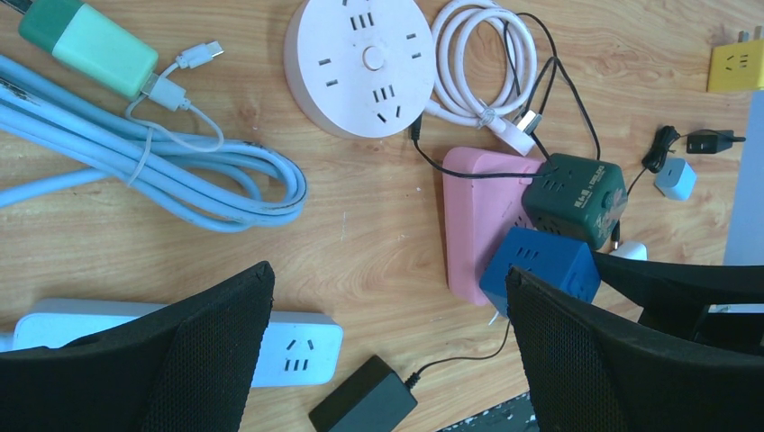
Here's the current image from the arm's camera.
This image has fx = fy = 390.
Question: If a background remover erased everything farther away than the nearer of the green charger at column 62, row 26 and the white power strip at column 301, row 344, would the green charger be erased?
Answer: No

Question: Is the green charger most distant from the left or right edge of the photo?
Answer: Right

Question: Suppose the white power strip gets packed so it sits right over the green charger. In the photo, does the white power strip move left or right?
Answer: Left

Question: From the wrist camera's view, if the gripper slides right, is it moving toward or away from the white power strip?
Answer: Away from

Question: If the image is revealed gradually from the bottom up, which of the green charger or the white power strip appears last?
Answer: The green charger

